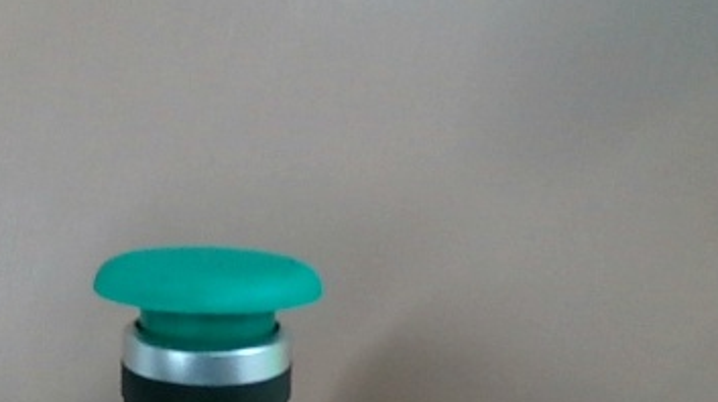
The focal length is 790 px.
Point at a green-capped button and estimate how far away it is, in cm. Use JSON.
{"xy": [204, 297], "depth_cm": 12.9}
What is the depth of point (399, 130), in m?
0.340
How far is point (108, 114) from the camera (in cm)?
35.0
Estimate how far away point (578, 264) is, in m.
0.346
